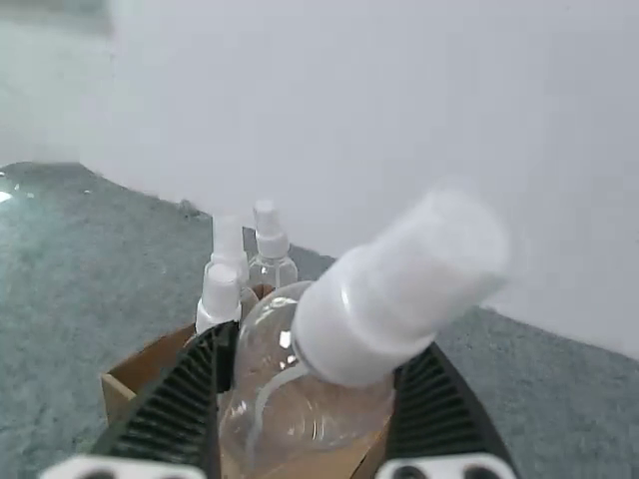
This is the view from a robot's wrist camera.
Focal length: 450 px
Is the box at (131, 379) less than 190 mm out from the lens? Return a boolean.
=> False
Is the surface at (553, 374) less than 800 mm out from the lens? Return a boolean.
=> True
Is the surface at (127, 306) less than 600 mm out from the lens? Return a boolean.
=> True
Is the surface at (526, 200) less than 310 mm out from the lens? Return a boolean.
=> False
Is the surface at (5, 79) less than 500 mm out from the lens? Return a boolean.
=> False
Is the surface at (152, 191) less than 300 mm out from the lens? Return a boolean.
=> False
